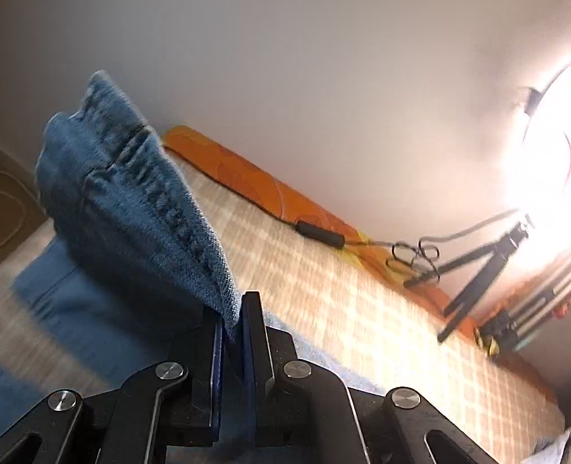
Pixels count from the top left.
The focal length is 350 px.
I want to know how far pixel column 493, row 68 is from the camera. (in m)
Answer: 0.318
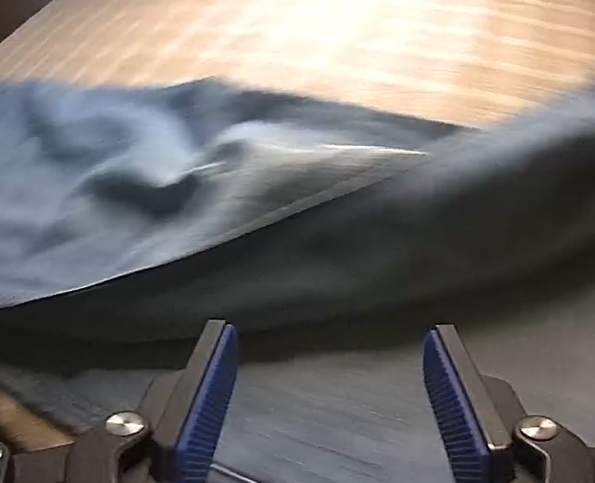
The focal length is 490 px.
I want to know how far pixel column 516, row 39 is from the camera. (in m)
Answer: 0.323
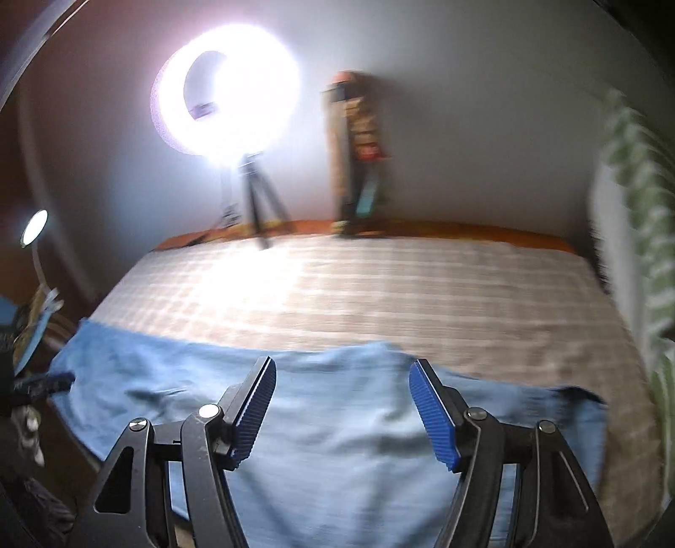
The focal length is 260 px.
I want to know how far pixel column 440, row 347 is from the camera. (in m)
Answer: 0.289
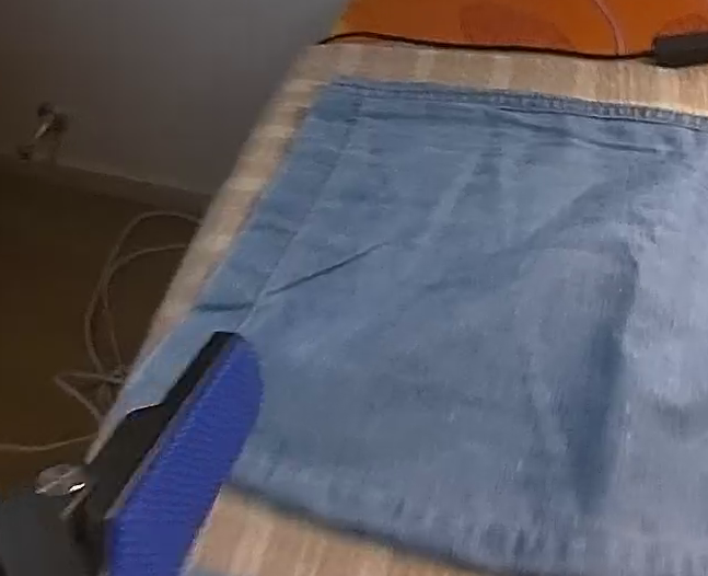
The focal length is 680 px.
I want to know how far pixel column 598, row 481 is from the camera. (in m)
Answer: 0.216
